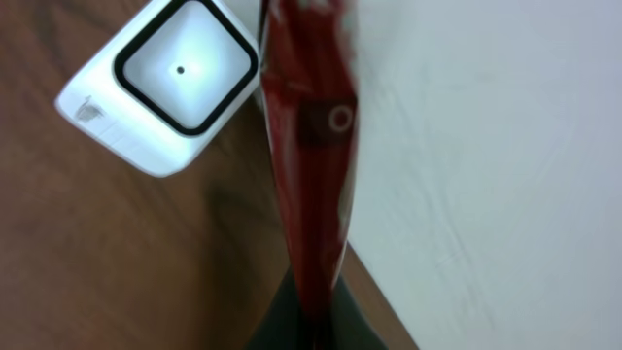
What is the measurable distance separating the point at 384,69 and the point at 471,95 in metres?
0.07

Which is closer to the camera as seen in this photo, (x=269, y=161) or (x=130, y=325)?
(x=130, y=325)

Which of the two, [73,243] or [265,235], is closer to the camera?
[73,243]

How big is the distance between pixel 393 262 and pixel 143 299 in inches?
11.65

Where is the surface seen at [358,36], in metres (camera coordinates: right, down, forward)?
(0.036, -0.100, 0.229)

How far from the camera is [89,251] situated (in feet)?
0.77

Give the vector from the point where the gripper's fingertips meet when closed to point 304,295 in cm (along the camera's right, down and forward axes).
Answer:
(-0.1, -0.8, -2.4)

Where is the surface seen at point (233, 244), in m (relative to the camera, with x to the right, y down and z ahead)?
(-0.075, 0.072, 0.318)

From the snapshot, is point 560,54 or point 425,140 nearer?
point 560,54

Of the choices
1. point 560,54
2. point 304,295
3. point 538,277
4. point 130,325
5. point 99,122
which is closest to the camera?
point 304,295

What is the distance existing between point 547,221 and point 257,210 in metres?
0.26

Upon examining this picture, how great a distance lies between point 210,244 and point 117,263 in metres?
0.08

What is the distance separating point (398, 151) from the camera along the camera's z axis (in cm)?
28.6

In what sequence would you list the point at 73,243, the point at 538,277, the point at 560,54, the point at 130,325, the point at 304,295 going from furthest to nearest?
the point at 538,277 → the point at 130,325 → the point at 73,243 → the point at 560,54 → the point at 304,295

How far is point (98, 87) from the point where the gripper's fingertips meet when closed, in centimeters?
18.2

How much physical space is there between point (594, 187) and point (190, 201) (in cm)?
31.4

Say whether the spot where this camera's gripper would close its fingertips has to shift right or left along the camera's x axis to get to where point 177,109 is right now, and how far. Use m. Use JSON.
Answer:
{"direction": "left", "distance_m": 0.090}

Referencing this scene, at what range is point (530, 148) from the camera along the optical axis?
0.22 metres

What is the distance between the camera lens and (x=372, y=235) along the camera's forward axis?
0.40 m

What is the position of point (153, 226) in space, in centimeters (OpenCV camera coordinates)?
(-13.2, 4.4, 26.7)

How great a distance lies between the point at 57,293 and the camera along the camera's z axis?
0.22 meters

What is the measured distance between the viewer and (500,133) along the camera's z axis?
224 mm

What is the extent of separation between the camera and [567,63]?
6.94 inches

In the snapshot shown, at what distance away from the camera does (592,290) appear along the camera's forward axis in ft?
0.89

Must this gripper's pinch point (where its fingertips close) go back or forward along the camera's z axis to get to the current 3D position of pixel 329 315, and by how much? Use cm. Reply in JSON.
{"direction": "back", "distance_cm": 3.2}

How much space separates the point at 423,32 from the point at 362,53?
0.05 metres

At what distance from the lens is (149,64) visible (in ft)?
0.67
